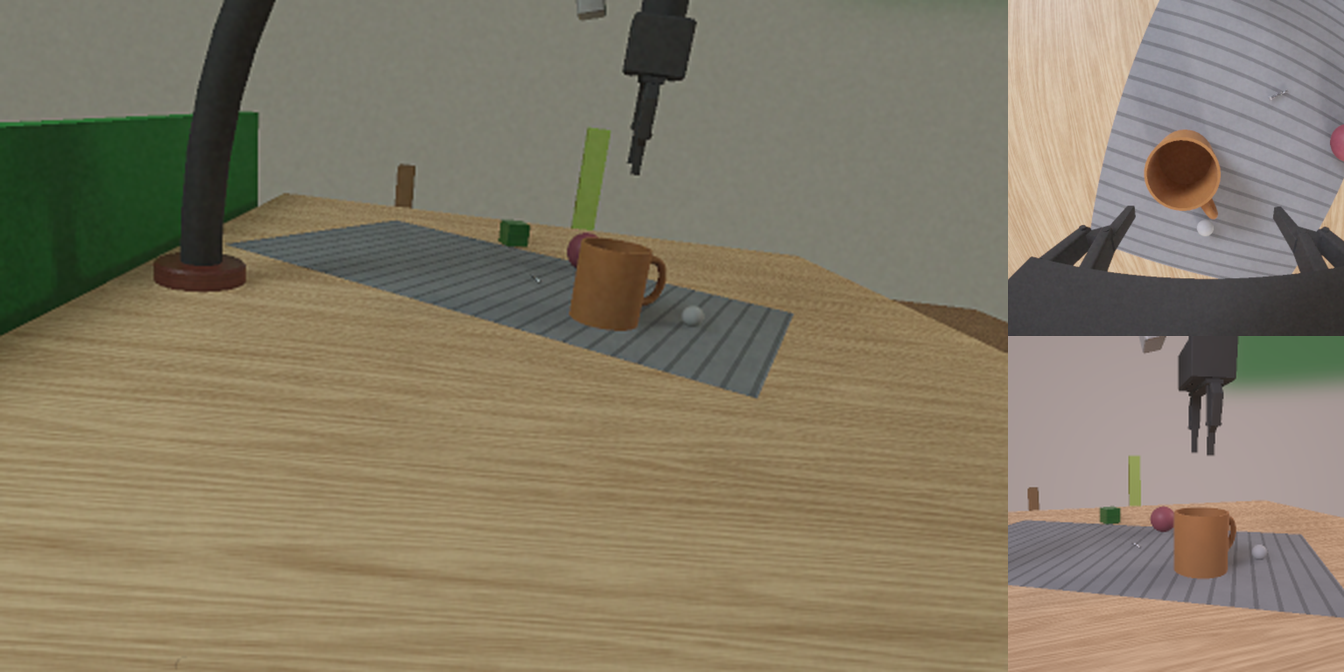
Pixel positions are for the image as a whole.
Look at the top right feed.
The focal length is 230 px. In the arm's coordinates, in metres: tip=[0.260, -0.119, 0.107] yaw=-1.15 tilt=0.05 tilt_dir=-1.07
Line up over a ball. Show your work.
Ball: pixel (1205, 228)
Going straight down, the gripper lands at: (1198, 160)
Gap right in the image ≈ 0.008 m
Gap up in the image ≈ -0.095 m
Image right, in the arm's axes = (cos(yaw), sin(yaw)) = (cos(-1.15), sin(-1.15)) = (0.408, -0.913)
Image up, in the arm's axes = (-sin(yaw), cos(yaw)) = (0.913, 0.408)
Move = gap right × image right + gap up × image up = 0.008 × (0.408, -0.913) + (-0.095) × (0.913, 0.408) = (-0.083, -0.046) m
New position = tip + move = (0.260, -0.119) + (-0.083, -0.046) = (0.177, -0.165) m
Length of the move = √((-0.083)² + (-0.046)²) = 0.095 m
Lined up already (within 0.02 m)? 0.095 ≥ 0.02, so no
